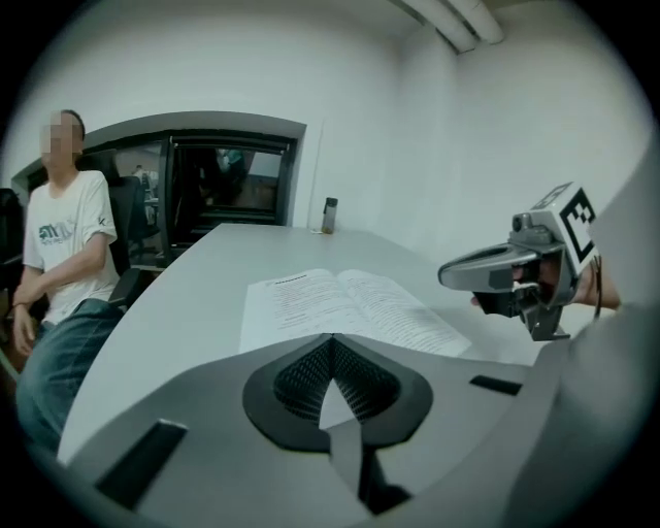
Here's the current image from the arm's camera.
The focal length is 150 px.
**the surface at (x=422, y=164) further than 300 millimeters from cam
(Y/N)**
Y

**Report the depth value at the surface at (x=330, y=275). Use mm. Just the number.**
327

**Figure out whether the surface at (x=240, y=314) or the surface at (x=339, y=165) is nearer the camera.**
surface at (x=240, y=314)

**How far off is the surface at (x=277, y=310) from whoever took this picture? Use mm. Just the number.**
237

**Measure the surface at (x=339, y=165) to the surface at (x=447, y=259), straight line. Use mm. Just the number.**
806

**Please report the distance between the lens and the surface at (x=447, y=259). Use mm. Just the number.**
666

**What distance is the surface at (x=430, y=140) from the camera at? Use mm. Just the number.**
652

